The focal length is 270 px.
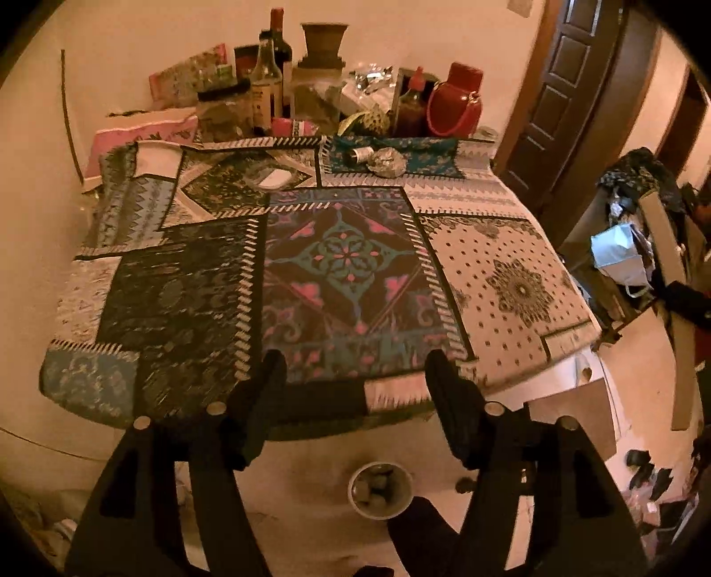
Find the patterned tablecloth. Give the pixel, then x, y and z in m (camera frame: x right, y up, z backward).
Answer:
(346, 275), at (-0.009, 0.011, -0.281)

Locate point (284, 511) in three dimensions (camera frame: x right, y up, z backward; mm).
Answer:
(-224, -701, -613)

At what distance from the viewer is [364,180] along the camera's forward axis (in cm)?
38.9

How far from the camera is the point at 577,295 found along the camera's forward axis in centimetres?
29.7

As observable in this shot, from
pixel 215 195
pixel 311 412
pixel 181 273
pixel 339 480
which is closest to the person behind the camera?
pixel 311 412

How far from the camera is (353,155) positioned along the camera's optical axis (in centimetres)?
40.2

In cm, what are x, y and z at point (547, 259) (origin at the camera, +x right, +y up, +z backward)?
(28.4, 3.9, -33.3)

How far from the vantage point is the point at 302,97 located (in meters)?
0.39

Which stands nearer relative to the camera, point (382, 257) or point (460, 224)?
point (382, 257)

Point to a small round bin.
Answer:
[380,488]

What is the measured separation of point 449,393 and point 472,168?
0.51 meters

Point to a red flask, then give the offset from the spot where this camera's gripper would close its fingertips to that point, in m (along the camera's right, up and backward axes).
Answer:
(453, 106), offset (0.175, 0.356, -0.260)

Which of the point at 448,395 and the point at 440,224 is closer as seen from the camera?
the point at 448,395

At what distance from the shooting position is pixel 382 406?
208 millimetres

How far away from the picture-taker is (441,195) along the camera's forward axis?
1.276 feet

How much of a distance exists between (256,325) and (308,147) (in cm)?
31.5

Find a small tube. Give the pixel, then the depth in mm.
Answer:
(357,155), 397 mm

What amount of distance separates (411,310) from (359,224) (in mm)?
129

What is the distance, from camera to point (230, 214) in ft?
1.05

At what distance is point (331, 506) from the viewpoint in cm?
64.4

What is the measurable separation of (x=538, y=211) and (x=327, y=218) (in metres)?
1.75

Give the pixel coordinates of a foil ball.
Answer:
(386, 162)
